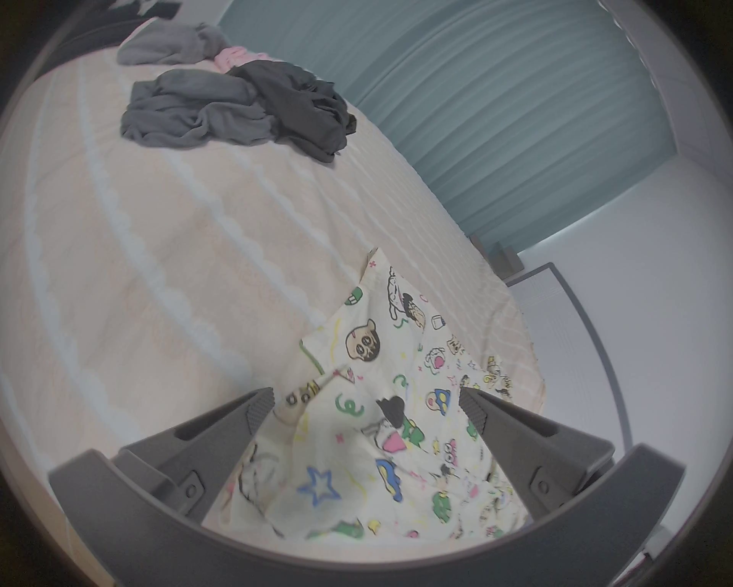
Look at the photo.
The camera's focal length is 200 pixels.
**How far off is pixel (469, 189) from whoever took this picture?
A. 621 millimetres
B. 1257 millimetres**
B

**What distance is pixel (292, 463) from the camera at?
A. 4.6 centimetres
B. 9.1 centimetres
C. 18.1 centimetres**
B

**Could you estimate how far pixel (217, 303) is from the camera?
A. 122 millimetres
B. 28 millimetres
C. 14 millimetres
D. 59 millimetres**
A

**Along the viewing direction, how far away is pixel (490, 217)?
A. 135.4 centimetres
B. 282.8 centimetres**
A

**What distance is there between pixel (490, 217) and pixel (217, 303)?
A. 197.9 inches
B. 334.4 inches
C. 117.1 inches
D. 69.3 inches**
D

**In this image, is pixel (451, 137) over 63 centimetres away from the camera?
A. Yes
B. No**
A

